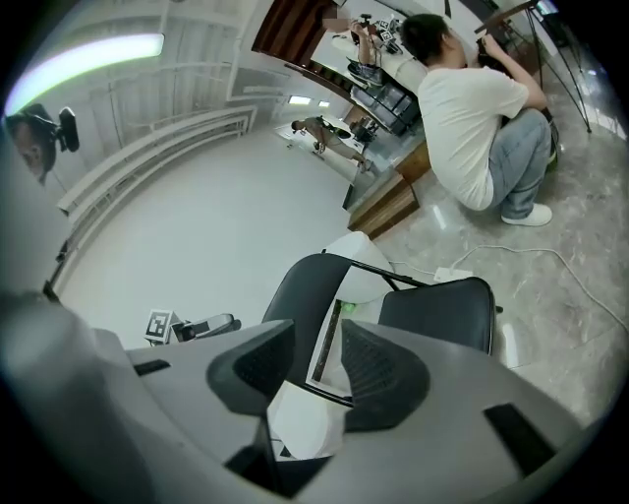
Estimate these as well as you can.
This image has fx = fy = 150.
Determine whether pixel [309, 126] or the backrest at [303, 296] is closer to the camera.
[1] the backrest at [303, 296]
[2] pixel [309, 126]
[1]
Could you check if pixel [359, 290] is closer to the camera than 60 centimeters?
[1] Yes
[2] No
[2]
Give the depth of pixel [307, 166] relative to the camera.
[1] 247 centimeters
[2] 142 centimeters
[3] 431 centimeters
[1]
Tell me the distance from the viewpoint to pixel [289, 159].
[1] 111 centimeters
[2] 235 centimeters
[2]
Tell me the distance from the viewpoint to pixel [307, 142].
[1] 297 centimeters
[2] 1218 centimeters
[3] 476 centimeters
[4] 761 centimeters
[1]
